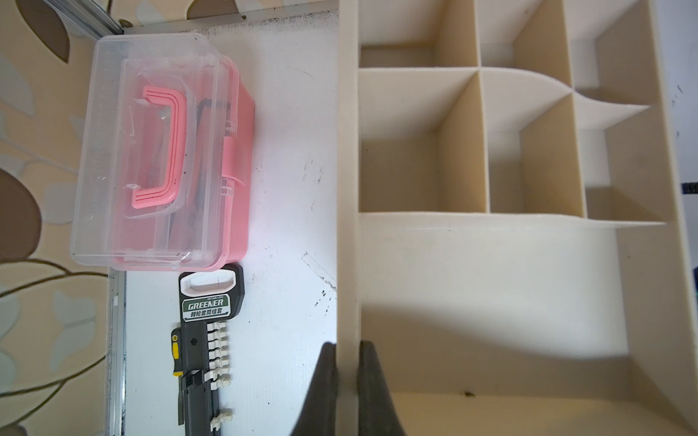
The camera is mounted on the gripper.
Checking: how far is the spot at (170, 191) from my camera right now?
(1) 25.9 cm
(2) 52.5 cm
1
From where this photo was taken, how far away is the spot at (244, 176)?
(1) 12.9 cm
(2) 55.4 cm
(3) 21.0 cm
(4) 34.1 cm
4
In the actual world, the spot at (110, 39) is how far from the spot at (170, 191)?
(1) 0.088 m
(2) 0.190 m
2
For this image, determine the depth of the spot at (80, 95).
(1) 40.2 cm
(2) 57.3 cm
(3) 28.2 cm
1
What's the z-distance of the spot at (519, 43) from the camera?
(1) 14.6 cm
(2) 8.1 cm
1
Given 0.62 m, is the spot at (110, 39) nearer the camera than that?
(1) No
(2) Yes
2
